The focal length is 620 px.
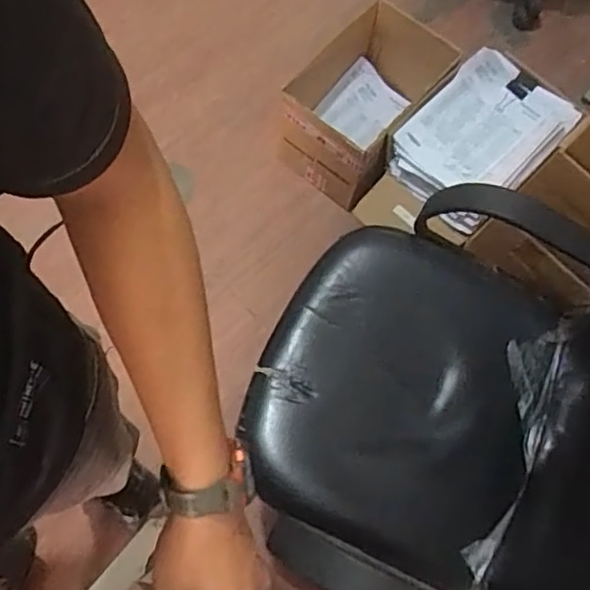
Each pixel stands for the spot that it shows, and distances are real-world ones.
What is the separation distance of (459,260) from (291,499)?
49.2 centimetres

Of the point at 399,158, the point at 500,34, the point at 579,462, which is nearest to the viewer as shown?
the point at 579,462

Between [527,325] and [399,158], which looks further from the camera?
[399,158]

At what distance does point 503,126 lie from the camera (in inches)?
52.65

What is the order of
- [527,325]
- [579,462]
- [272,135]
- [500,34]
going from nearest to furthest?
[579,462] < [527,325] < [272,135] < [500,34]

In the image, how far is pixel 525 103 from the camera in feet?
4.407

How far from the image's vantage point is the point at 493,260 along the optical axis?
1.188m

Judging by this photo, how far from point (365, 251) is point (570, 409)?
0.407 m

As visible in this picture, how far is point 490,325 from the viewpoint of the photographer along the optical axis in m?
1.083

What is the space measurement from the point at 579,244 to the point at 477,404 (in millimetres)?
308

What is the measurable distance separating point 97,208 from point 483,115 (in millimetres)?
1138

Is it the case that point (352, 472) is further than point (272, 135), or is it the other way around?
point (272, 135)

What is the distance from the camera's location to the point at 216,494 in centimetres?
46.7

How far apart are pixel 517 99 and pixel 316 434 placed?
33.29 inches

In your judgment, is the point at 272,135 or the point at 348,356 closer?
the point at 348,356

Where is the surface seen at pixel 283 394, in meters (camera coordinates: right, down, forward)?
(-0.020, 0.159, 1.035)

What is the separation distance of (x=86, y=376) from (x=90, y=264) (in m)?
0.151

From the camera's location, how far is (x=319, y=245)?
5.019ft

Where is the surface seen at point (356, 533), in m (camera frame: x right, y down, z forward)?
(0.093, 0.365, 1.007)

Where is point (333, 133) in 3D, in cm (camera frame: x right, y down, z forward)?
(8.4, -35.0, 132.0)

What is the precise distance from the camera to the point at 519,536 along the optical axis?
39.58 inches

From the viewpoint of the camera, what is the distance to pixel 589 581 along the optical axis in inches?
36.12

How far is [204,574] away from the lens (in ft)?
1.591
